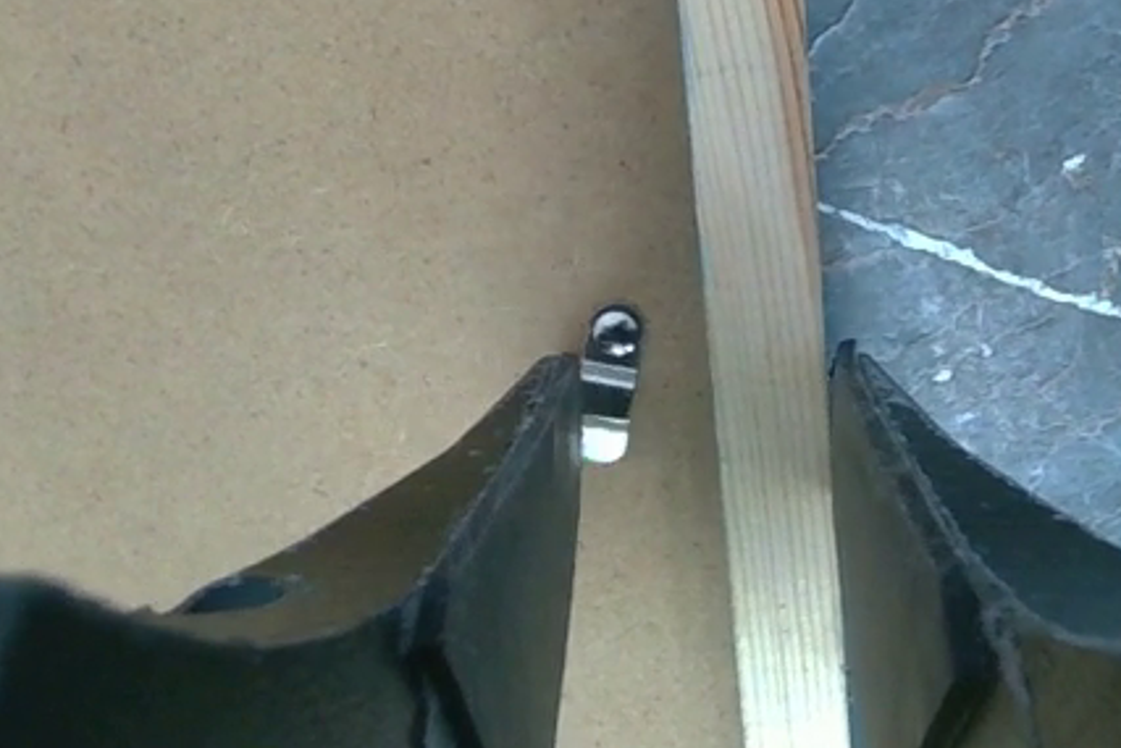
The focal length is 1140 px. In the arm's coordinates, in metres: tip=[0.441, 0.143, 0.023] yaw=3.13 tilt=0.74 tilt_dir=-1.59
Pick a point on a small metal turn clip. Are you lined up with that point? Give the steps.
Small metal turn clip: at (613, 337)
Where the gripper would land if lowered vertically: (707, 373)
Gap right in the image ≈ -0.014 m
Gap up in the image ≈ 0.004 m
Image right, in the arm's axes = (cos(yaw), sin(yaw)) = (cos(3.13), sin(3.13)) = (-1.000, 0.012)
Image up, in the arm's axes = (-sin(yaw), cos(yaw)) = (-0.012, -1.000)
Move = gap right × image right + gap up × image up = -0.014 × (-1.000, 0.012) + 0.004 × (-0.012, -1.000) = (0.014, -0.004) m
New position = tip + move = (0.441, 0.143) + (0.014, -0.004) = (0.455, 0.139) m
Distance to move = √(0.014² + (-0.004)²) = 0.015 m
Lined up (within 0.02 m)? 0.015 < 0.02, so yes
